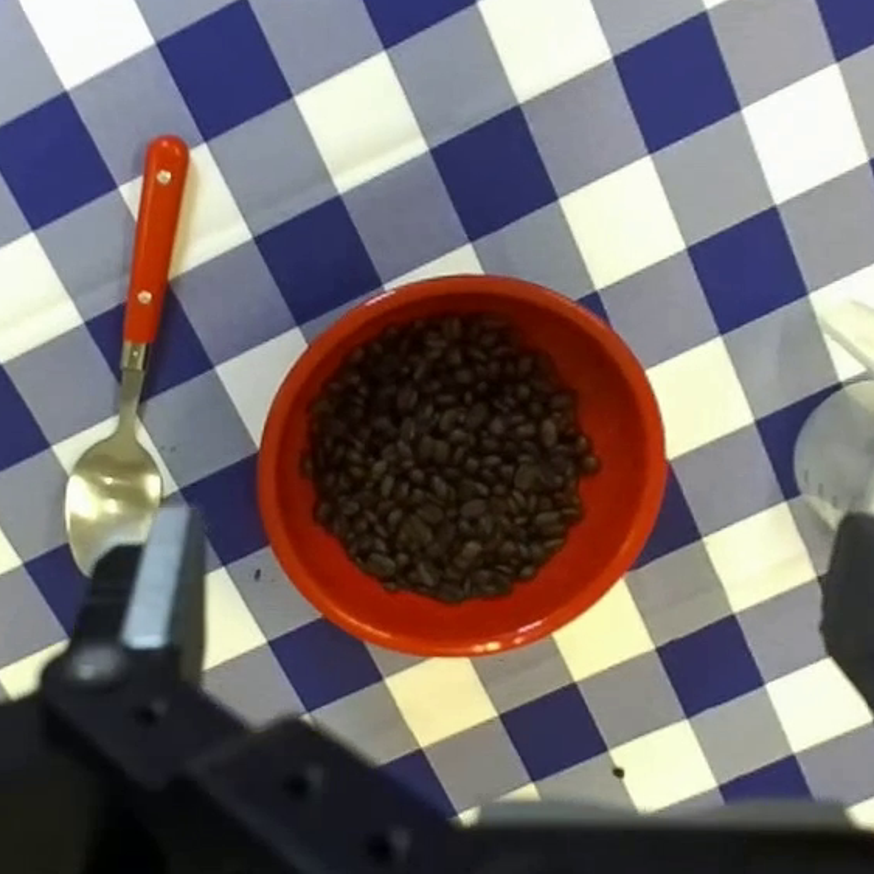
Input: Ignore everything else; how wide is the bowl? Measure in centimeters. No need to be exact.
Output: 17 cm.
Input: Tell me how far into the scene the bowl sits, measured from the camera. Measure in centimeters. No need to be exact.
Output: 48 cm.
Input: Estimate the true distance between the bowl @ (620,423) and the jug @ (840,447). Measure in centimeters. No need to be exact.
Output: 10 cm.
